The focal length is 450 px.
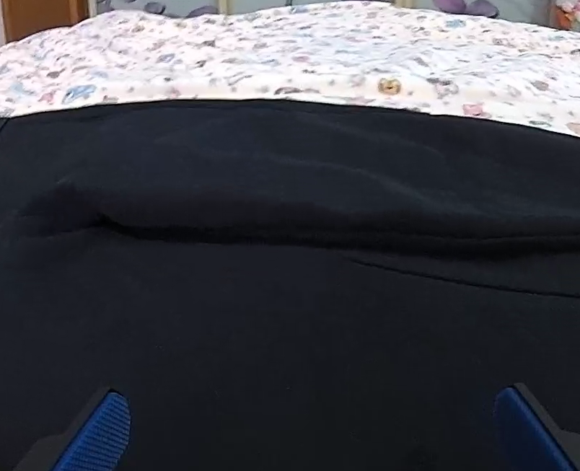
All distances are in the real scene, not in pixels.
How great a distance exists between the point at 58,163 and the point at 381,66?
1.391 ft

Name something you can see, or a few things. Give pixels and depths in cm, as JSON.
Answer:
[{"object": "black pants", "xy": [299, 303], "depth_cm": 18.3}]

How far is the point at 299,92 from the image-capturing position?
0.461 meters

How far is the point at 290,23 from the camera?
993 mm

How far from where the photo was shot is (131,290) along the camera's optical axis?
0.187 m

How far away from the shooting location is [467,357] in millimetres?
158

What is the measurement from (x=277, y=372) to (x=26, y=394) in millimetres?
99

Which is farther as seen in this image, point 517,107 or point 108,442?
point 517,107

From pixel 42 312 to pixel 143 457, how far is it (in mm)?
87

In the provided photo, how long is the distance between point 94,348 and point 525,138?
0.326 m

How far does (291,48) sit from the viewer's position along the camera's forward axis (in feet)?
2.503

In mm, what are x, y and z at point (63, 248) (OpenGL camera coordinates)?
(-115, -5, -204)

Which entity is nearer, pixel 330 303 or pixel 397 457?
pixel 397 457

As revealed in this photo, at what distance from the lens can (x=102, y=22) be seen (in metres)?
0.957

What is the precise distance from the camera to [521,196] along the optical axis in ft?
0.830

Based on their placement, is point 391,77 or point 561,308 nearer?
point 561,308

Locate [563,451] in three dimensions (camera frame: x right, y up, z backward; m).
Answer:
(0.055, -0.043, -0.069)

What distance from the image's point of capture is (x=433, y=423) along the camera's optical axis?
13.4 centimetres
